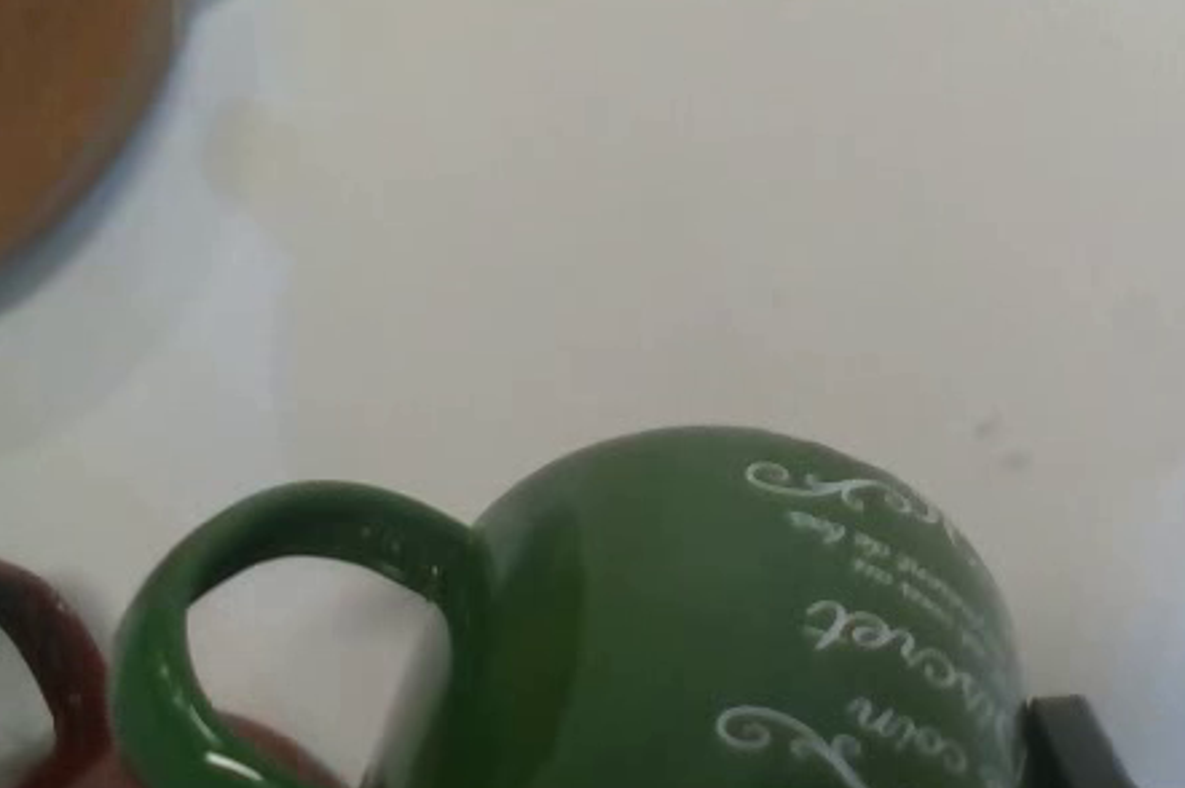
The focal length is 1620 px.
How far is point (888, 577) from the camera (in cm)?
15.6
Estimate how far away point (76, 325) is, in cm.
27.3
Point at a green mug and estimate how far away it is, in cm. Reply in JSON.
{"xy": [706, 617], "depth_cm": 14.3}
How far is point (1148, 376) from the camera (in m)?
0.240
